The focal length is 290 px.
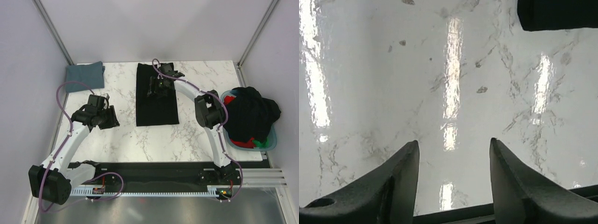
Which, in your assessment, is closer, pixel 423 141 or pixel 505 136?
pixel 423 141

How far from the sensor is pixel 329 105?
0.795ft

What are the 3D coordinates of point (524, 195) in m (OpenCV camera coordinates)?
(0.021, 0.023, 0.079)

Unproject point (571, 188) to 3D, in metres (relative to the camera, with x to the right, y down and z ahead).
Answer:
(0.157, 0.099, 0.366)

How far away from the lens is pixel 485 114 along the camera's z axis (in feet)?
0.95

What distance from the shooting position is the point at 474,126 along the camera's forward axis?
29.0 cm

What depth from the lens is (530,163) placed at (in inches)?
12.98

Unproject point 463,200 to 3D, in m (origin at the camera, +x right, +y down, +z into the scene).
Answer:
(0.016, 0.099, 0.322)

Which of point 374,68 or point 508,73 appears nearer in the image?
point 374,68

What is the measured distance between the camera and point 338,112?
247 millimetres

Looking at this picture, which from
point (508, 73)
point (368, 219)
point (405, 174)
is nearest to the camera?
point (368, 219)

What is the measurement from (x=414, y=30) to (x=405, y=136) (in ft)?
0.32

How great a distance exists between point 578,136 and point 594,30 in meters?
0.12

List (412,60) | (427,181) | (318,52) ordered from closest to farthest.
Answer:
(318,52)
(412,60)
(427,181)

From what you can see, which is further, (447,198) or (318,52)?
(447,198)

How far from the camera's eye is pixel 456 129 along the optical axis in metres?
0.28

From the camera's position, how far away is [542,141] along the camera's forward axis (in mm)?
321

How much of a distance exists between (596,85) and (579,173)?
0.12m

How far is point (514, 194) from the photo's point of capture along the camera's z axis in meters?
0.08

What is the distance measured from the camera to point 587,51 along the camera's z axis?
29.3cm

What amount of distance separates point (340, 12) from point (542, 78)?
0.639 feet

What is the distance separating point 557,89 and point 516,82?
0.05 meters

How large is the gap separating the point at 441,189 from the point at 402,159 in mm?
204
